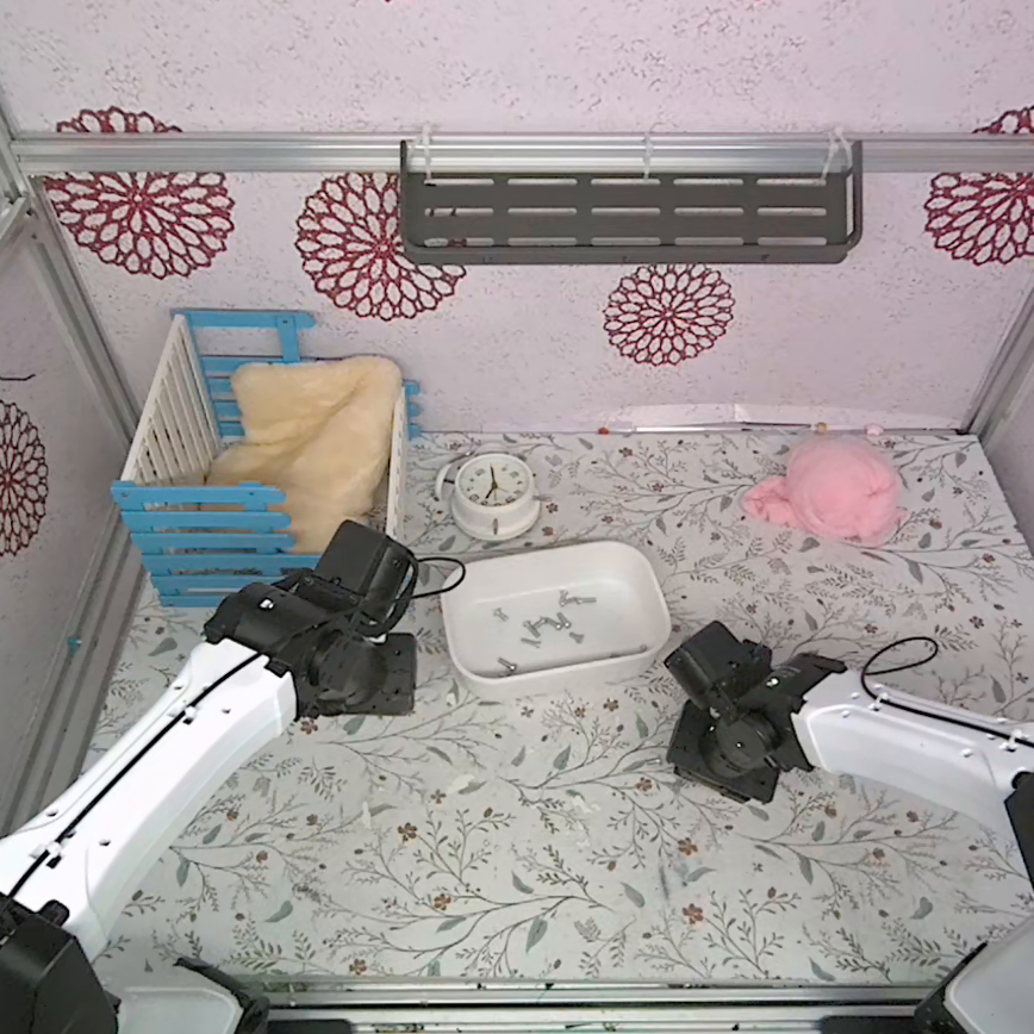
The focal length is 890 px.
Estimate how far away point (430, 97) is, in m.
0.930
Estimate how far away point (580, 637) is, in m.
1.034
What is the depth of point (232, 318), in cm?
110.7
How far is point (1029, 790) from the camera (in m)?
0.472
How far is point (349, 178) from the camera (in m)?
1.000
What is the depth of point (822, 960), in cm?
81.2
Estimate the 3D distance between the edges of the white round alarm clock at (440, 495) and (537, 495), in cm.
12.4
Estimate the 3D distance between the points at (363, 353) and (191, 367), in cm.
21.4
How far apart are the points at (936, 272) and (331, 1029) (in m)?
1.069
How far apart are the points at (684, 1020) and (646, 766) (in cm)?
23.8
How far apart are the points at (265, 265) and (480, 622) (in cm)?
50.5
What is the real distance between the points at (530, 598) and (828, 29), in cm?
67.7
